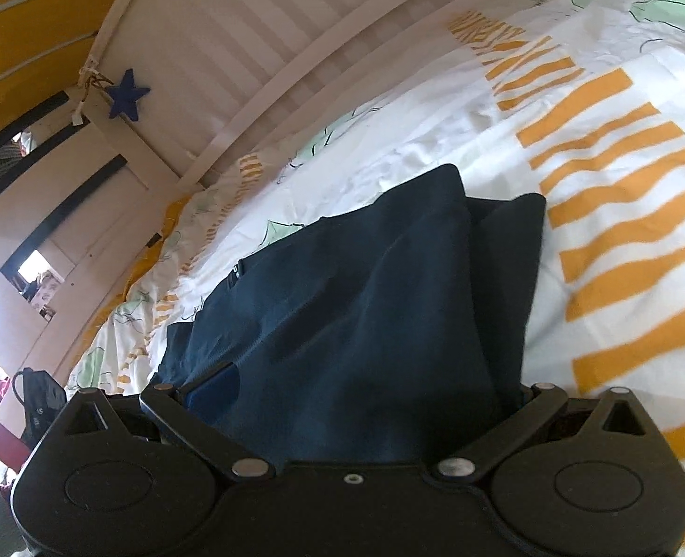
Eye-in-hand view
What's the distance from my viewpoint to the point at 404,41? 81.9 cm
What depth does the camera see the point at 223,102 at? 113.6 cm
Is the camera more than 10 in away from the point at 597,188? no
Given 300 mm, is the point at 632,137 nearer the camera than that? yes
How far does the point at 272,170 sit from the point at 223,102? 40.6 cm
